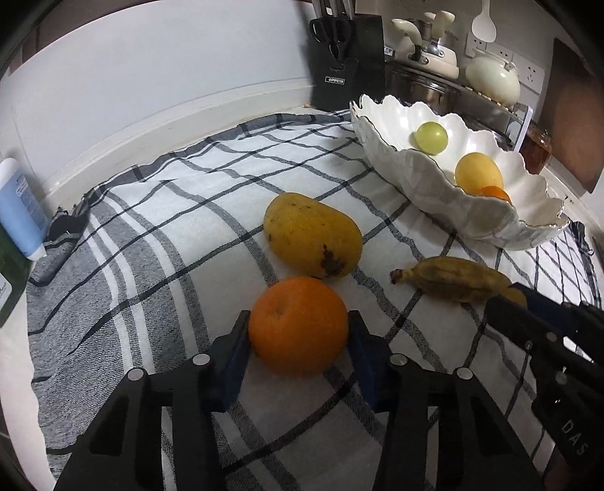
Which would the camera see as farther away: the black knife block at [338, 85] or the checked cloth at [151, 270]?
the black knife block
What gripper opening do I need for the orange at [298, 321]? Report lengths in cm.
4cm
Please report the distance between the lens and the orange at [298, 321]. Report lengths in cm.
9cm
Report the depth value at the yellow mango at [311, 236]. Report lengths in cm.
13cm
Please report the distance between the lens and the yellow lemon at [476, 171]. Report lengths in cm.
17cm
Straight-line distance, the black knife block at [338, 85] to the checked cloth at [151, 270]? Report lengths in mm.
419mm
